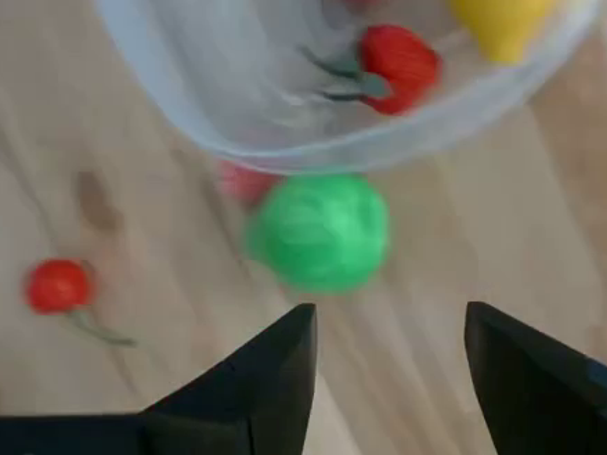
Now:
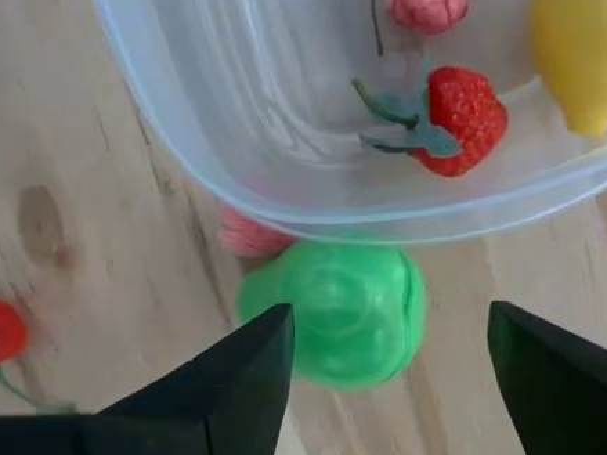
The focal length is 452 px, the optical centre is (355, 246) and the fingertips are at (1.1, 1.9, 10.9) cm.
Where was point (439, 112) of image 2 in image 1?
[373, 63]
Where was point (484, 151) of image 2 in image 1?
[419, 89]
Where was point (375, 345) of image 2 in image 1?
[351, 254]
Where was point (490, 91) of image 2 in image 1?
[419, 42]
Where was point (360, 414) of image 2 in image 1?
[350, 318]
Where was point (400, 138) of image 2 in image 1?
[348, 89]
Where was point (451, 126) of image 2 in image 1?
[384, 73]
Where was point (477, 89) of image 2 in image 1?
[402, 41]
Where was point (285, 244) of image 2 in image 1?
[268, 182]
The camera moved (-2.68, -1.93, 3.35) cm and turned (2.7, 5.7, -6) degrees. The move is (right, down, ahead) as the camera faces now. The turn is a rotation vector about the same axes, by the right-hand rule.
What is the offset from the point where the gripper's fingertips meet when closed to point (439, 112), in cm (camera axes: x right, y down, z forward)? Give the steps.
Same point in image 1: (373, 63)
Lens distortion: small
With the camera's turn undone = (373, 63) rotated by (-2.7, -5.7, 6) degrees = (346, 88)
Shift in x = 346 − 439 = -93 px
Pixels from centre = 346 − 355 = -9 px
Depth = (focal length × move right − pixels from centre × move ahead) / shift = (452 × (-2.68) − (-9) × 3.35) / (-93) = (-1211.36 − (-30.15)) / (-93) = -1181.21 / (-93) = 12.7 cm
Right of the camera = (x − centre x) × depth / focal length = (439 − 355) × 12.7 / 452 = 2.4 cm
Down from the camera = (y − centre y) × depth / focal length = (112 − 246) × 12.7 / 452 = -3.8 cm
Offset = (right, down, depth) − fingertips = (2.4, -3.8, 12.7) − (1.1, 1.9, 10.9) = (1.3, -5.7, 1.8) cm
Between the fingers? no
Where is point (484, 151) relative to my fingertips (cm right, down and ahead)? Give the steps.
Same point in image 1: (419, 89)
Lens distortion: small
With the camera's turn undone = (419, 89) rotated by (-2.7, -5.7, 6) degrees = (388, 119)
Shift in x = 388 − 484 = -96 px
Pixels from centre = 388 − 355 = 33 px
Depth = (focal length × move right − pixels from centre × move ahead) / shift = (452 × (-2.68) − 33 × 3.35) / (-96) = (-1211.36 − 110.55) / (-96) = -1321.91 / (-96) = 13.8 cm
Right of the camera = (x − centre x) × depth / focal length = (484 − 355) × 13.8 / 452 = 3.9 cm
Down from the camera = (y − centre y) × depth / focal length = (151 − 246) × 13.8 / 452 = -2.9 cm
Offset = (right, down, depth) − fingertips = (3.9, -2.9, 13.8) − (1.1, 1.9, 10.9) = (2.8, -4.8, 2.9) cm
Between the fingers? no
